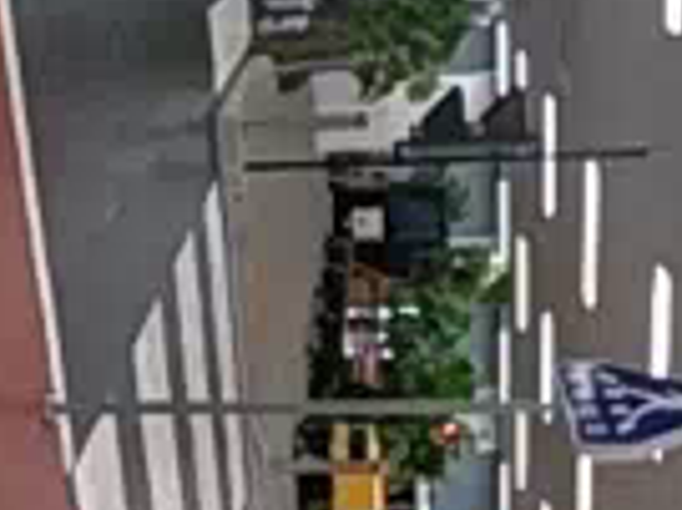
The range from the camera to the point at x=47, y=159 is 343.2 cm.
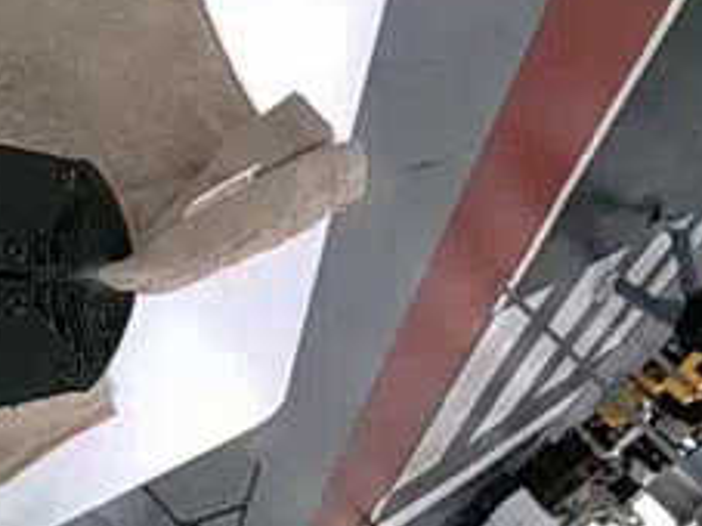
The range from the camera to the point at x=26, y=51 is 34.7 cm.
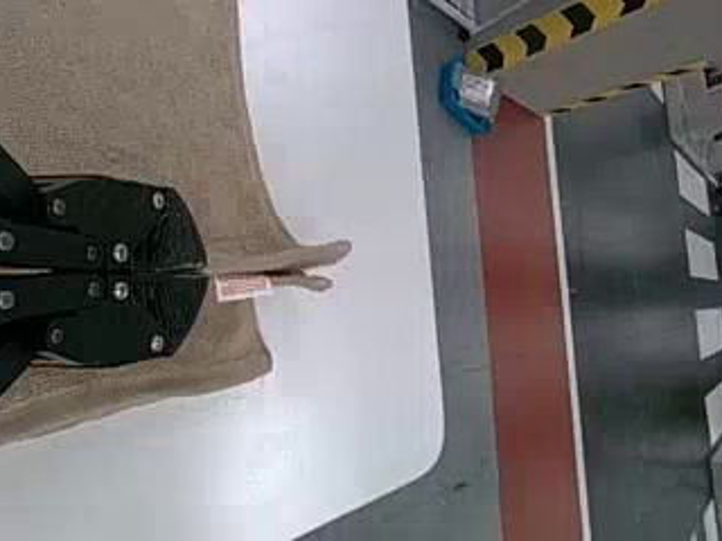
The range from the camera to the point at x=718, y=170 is 690.2 cm.
